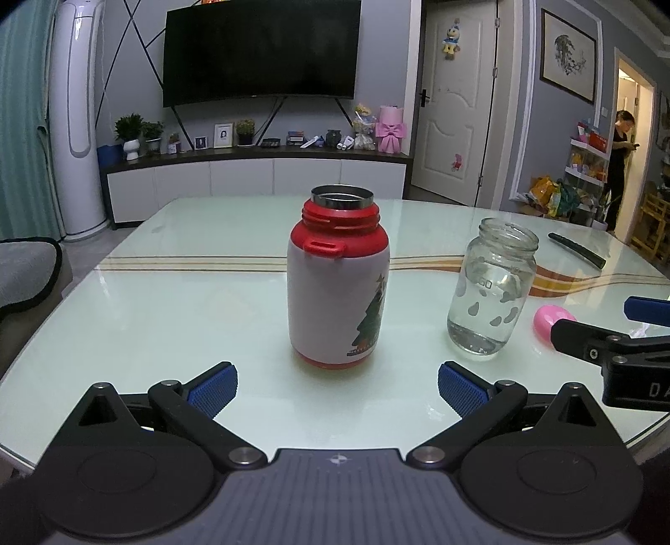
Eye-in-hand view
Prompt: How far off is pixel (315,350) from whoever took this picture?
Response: Somewhere near 0.237 meters.

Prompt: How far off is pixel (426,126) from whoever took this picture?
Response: Somewhere near 2.372 meters.

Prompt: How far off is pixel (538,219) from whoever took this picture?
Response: Somewhere near 0.733 meters.

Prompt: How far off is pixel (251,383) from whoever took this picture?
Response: Somewhere near 0.241 meters.

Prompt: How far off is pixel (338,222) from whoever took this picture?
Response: Somewhere near 0.197 meters.

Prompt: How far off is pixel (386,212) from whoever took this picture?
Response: Somewhere near 0.614 meters.

